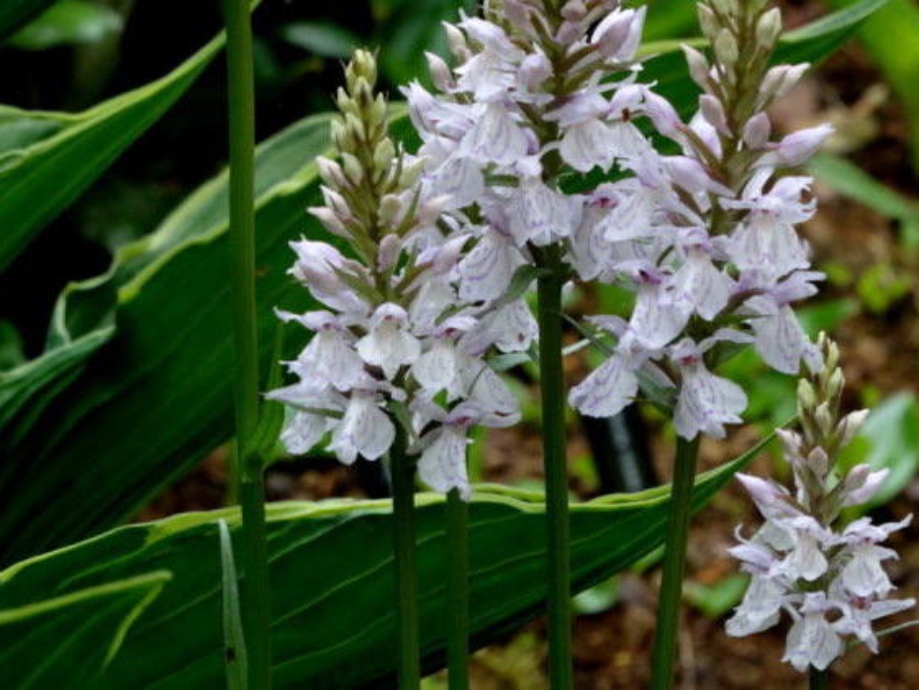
Along the camera's viewing axis, the green leaf @ <788, 43> is 69.8 centimetres out.
The distance separating the orchid flower spike @ <814, 538> and the small orchid floret @ <389, 340> is roughly 10.5 centimetres.
The camera is separated from the orchid flower spike @ <814, 538> by 54.9 centimetres.
